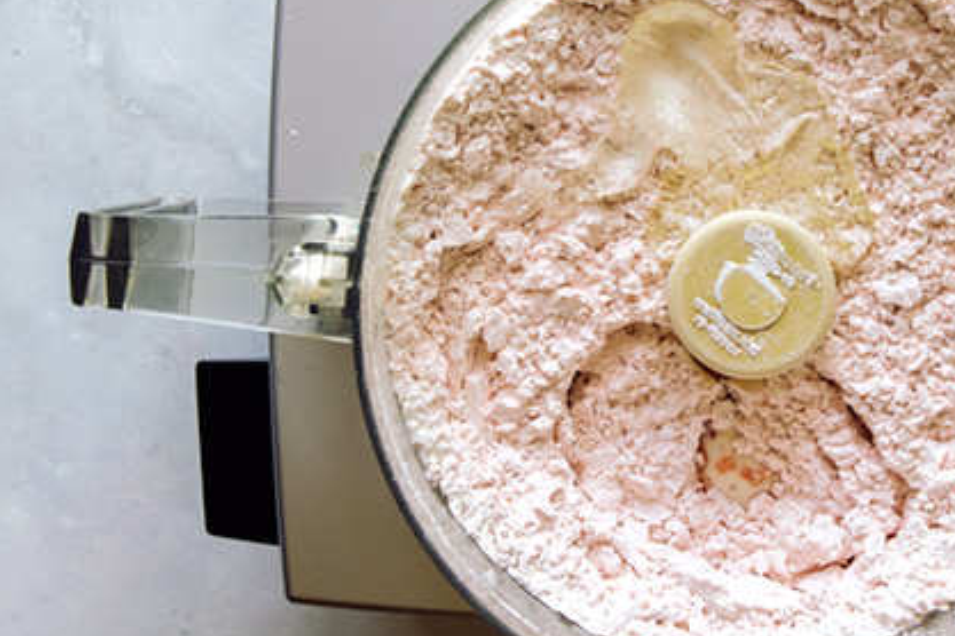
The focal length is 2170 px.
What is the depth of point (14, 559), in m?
0.68
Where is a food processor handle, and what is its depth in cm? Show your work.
Position in the image: (221, 264)
Endpoints: (69, 252), (351, 273)
Size in pixels = sqrt((351 - 69)**2 + (273 - 252)**2) = 283 px
Actual size ~ 7.0 cm
Distance from the camera = focal length * actual size / size in pixels = 2170 * 7.0 / 283 = 53.7 cm
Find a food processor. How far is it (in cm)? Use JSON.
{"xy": [346, 257], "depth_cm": 53.5}
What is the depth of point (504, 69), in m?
0.53
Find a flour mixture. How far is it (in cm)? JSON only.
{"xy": [798, 442], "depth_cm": 55.0}
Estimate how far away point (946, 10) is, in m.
0.53
